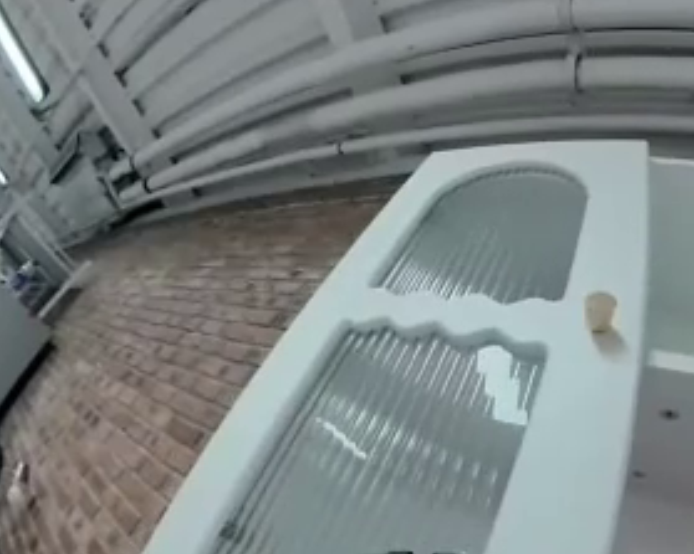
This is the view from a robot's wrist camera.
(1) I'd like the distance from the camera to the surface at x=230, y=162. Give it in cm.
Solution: approximately 183.3 centimetres
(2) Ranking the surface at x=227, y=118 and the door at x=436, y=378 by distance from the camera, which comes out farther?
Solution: the surface at x=227, y=118
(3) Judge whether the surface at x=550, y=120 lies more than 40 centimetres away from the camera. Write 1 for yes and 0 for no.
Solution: 1
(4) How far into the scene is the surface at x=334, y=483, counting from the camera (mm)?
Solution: approximately 227 millimetres
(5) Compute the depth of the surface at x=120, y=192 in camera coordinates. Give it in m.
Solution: approximately 2.620 metres
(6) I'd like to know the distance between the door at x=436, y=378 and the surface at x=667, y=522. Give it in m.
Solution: approximately 0.320 metres
